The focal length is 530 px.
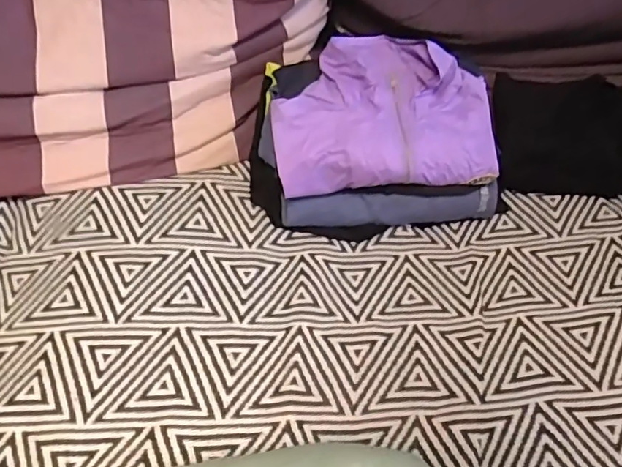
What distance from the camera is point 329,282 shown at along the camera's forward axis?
0.694m

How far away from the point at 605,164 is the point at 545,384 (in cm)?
35.2

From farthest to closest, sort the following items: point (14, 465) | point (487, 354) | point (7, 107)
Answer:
point (7, 107), point (487, 354), point (14, 465)

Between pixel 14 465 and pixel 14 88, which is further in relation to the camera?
pixel 14 88

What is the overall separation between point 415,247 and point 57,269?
18.51 inches

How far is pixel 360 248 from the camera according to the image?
73.2cm

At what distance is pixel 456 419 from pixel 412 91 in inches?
15.92

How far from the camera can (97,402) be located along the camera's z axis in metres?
0.578

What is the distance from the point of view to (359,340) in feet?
2.111

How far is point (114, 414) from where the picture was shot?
0.573 metres

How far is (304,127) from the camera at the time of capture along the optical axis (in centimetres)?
66.5

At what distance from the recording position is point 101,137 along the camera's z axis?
72.6cm

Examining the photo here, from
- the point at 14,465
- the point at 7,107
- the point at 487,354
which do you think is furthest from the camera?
the point at 7,107

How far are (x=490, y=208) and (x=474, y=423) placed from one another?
0.295 m

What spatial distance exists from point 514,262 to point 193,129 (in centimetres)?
48.5

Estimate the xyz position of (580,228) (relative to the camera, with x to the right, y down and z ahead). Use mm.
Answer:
(382, -7, 739)

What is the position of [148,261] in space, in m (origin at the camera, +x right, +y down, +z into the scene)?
(-0.205, 0.036, 0.674)

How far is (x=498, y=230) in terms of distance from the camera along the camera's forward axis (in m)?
0.750

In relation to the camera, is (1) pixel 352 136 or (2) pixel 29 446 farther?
(1) pixel 352 136

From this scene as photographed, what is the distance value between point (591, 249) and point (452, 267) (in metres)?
0.195

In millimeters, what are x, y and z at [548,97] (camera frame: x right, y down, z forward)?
(349, -199, 768)

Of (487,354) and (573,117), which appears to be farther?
(573,117)

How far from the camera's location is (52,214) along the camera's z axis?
72.5cm
